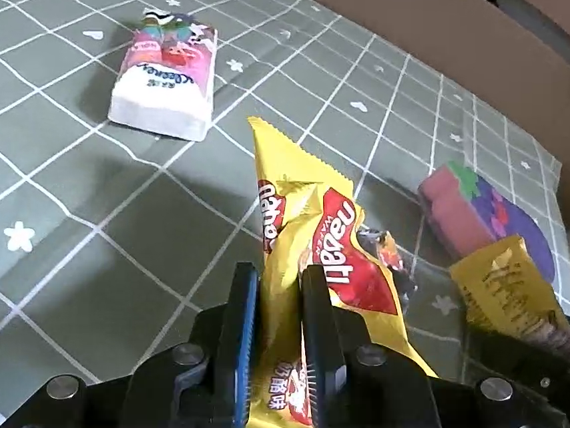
Of the left or right border of the picture, which does the tissue pack sit nearer to?
a: left b: right
=> a
Stitching this image onto the right end of a panorama, would the tissue pack sit nearer the stitch line than the far edge?
a: no b: yes
=> b
